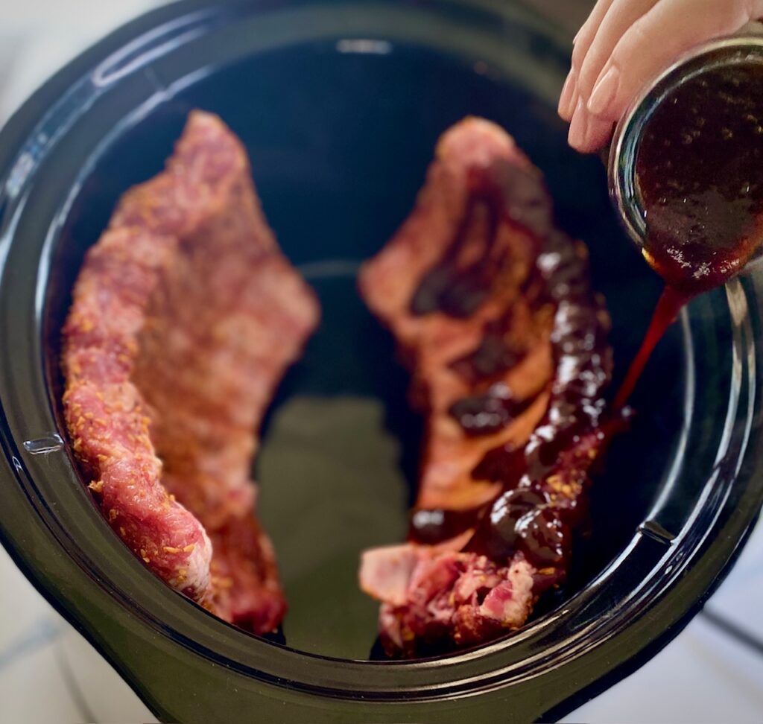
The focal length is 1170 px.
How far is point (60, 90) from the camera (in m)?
0.433
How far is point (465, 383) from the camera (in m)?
0.493
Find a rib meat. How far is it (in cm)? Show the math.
Pixel: (485, 392)
Opposite edges: (477, 640), (497, 129)
Apparent size = sqrt((497 - 477)^2 + (640 - 129)^2) = 511 px
Real size: about 20.0 cm
Distance from the camera = focal length * real size / apparent size = 1170 * 20.0 / 511 = 45.8 cm
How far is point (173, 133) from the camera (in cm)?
47.0
